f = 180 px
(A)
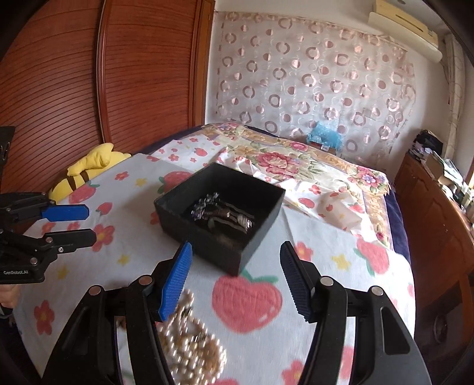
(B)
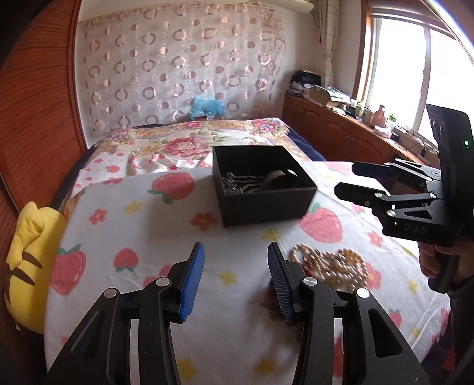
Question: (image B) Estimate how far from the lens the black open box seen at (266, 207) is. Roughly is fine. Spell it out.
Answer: Twenty-three centimetres.

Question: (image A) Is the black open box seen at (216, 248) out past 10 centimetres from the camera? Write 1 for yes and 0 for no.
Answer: 1

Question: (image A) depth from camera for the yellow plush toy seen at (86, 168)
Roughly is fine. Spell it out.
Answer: Forty-eight centimetres.

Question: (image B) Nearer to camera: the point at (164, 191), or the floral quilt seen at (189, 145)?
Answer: The point at (164, 191).

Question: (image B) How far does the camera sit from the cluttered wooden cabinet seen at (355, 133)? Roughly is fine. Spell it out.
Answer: One hundred nineteen centimetres.

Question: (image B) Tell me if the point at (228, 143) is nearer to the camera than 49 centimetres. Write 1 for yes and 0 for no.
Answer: 0

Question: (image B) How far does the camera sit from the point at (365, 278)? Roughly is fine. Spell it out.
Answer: Eighteen centimetres.

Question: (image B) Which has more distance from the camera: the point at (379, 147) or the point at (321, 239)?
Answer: The point at (379, 147).

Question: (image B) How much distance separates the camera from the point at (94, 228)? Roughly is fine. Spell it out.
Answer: Twenty-one centimetres.

